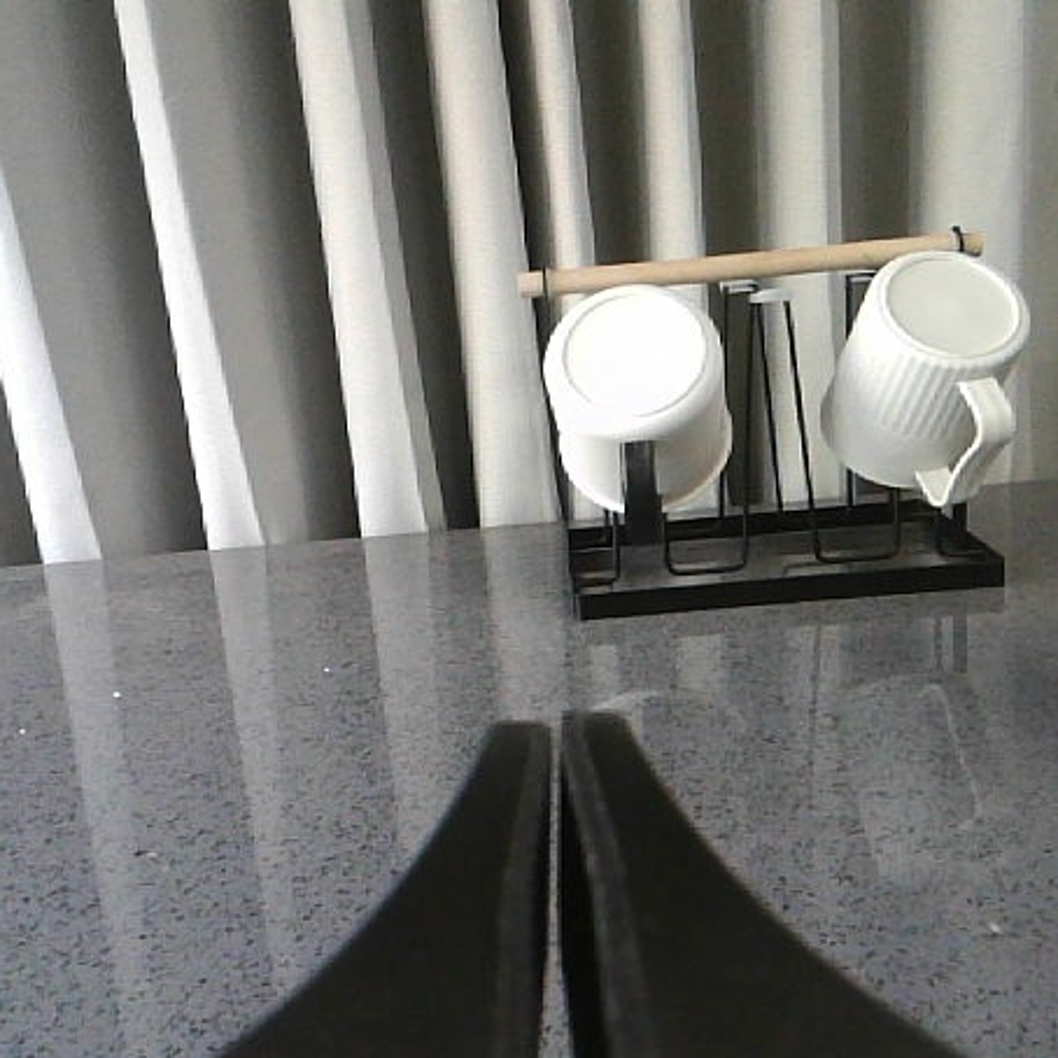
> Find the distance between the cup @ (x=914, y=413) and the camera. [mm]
545 millimetres
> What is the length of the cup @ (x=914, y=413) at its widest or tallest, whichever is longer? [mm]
119 millimetres
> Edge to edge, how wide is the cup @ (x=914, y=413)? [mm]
79 millimetres
